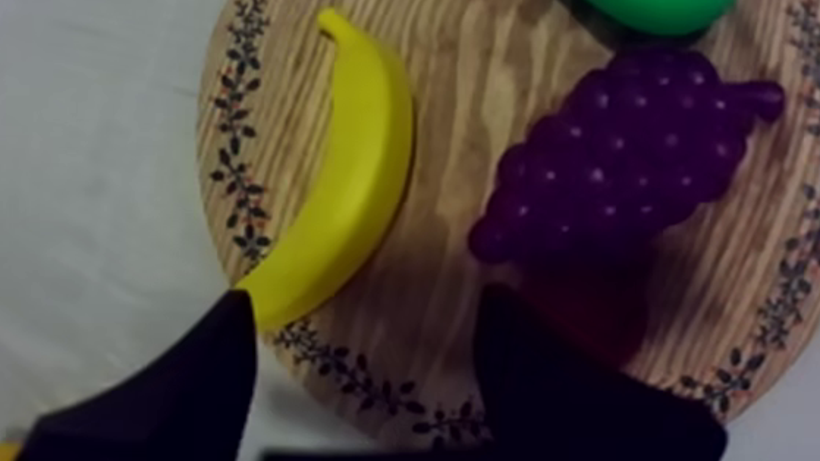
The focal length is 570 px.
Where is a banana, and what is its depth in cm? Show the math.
Location: (332, 238)
Opposite edges: (297, 317), (379, 43)
Size in the image = √((379 − 297)² + (317 − 43)²) = 286 px
Real size ≈ 12.8 cm
Depth = focal length × real size / size in the image = 570 × 12.8 / 286 = 25.5 cm
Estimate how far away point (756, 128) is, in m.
0.203
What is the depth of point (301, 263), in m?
0.238
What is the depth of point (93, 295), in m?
0.337
